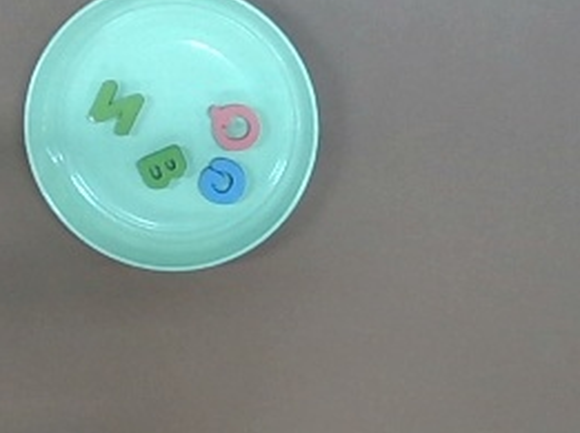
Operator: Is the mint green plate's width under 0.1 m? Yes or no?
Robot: no
